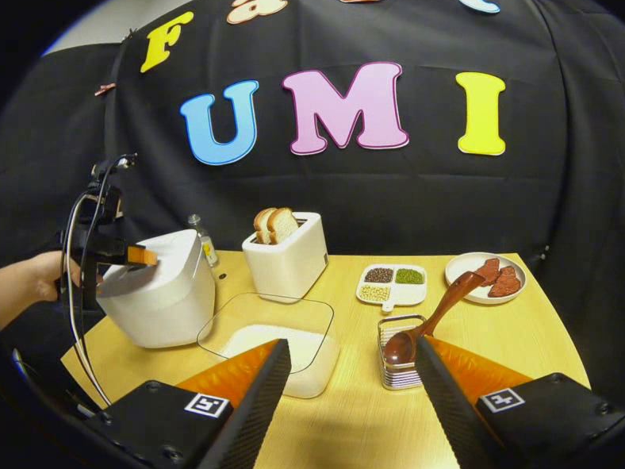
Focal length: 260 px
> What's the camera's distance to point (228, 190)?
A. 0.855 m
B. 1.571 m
A. 0.855 m
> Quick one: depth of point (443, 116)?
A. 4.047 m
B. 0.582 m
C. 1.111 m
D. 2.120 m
B. 0.582 m
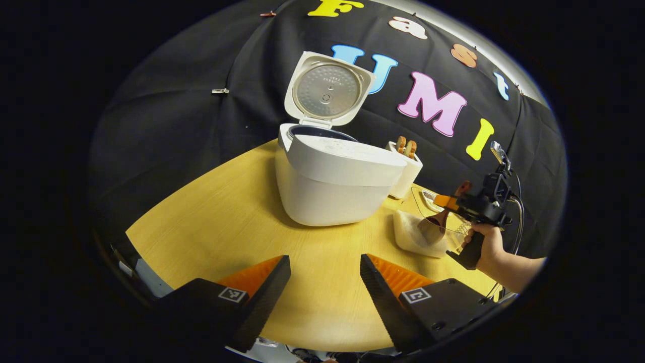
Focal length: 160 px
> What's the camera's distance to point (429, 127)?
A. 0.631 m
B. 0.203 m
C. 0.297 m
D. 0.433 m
A. 0.631 m
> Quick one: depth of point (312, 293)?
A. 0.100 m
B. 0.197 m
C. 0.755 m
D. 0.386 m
B. 0.197 m
